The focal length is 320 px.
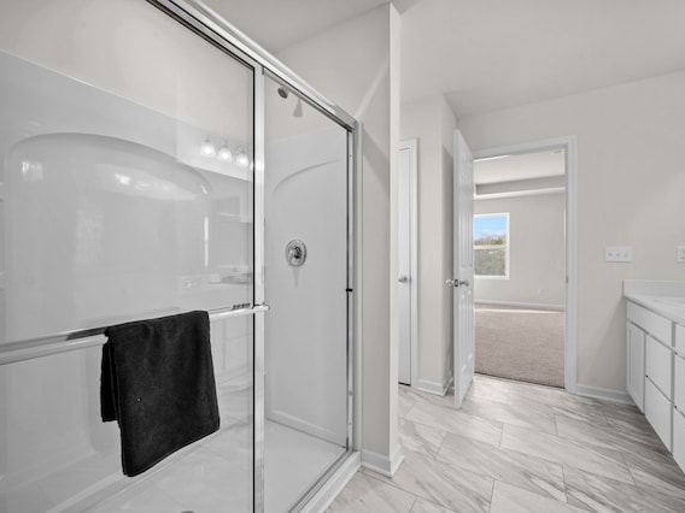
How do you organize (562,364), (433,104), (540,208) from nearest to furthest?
(433,104) → (562,364) → (540,208)

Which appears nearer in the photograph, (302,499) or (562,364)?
(302,499)

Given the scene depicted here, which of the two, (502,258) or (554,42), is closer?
(554,42)

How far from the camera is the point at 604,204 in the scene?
2545 millimetres

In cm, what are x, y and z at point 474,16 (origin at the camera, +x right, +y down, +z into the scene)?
(76, -139, 184)

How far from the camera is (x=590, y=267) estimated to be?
102 inches

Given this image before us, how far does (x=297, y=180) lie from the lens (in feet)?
6.15

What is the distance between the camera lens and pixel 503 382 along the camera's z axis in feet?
9.43

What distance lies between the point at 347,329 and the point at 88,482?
1.30 meters

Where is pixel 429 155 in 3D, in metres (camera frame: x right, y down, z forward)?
(0.74, -0.86, 2.71)

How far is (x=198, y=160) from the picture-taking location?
1.49 m

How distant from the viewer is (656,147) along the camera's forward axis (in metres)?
2.40

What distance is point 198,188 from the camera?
1457 mm

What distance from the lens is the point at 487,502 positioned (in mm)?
1485

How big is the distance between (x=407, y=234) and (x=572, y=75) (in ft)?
5.60

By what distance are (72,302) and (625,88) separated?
379 centimetres

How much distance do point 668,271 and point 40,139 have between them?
3.76 metres

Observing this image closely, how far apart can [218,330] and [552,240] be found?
7.31 meters

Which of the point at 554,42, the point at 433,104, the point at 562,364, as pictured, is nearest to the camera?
the point at 554,42

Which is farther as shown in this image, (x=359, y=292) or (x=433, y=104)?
(x=433, y=104)

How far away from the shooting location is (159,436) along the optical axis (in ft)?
2.96

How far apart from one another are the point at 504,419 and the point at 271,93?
2485 mm

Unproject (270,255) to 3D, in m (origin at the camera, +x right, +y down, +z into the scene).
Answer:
(-0.40, 0.00, 1.80)
